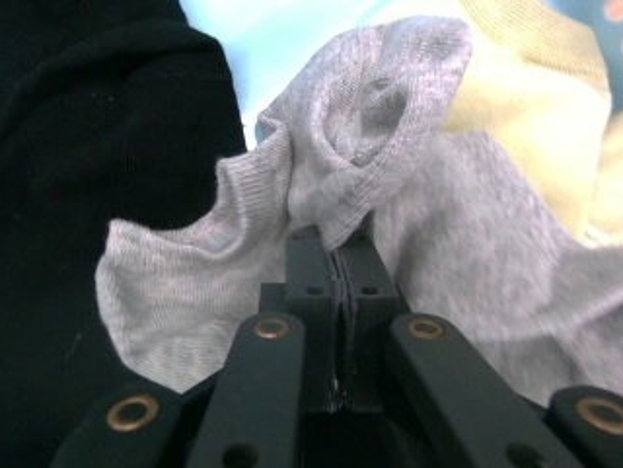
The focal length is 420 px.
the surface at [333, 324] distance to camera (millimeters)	82
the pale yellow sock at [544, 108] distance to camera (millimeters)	152
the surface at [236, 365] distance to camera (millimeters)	62
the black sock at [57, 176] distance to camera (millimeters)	117
